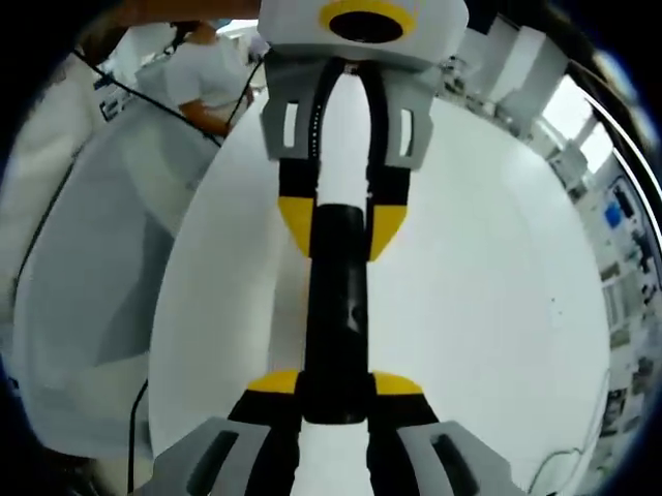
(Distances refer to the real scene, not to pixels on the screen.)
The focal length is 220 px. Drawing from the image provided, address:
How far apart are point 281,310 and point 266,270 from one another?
0.044 meters

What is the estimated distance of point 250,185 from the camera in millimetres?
252

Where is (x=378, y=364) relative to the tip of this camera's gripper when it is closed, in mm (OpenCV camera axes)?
(31, 38, 58)

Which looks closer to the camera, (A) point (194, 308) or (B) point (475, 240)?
(A) point (194, 308)

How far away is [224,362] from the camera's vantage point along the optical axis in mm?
168

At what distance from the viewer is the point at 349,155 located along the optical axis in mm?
294

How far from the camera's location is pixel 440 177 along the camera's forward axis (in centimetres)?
30.3

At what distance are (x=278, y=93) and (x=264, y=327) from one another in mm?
182

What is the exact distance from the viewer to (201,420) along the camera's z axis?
0.457 feet

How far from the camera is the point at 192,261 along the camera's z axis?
202mm

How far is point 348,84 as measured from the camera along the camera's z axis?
440 millimetres

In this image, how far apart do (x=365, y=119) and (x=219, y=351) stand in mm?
438

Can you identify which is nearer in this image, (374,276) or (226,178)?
(374,276)

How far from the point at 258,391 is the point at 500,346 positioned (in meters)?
0.276

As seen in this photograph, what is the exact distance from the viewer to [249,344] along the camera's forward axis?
179 mm

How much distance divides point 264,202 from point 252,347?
163mm

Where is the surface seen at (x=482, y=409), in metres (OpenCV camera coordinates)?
(0.175, 0.170, 0.167)

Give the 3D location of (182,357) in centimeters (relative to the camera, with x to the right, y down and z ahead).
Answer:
(-14.6, 9.0, 16.1)

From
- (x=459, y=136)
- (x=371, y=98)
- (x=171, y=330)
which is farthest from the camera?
(x=459, y=136)

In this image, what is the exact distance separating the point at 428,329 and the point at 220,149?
1.250 ft

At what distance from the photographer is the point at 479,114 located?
1288 mm

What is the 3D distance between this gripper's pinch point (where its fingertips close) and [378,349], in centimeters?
7.5

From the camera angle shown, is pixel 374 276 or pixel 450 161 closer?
pixel 374 276

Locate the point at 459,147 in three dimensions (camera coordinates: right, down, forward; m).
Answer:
(0.275, -0.254, 0.365)

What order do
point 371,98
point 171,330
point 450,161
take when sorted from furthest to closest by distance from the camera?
point 450,161
point 171,330
point 371,98

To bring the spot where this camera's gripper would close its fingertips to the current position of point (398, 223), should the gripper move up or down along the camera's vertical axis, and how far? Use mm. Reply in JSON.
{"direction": "up", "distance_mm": 80}

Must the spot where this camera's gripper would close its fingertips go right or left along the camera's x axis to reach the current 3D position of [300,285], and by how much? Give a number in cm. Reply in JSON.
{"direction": "left", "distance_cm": 4.2}
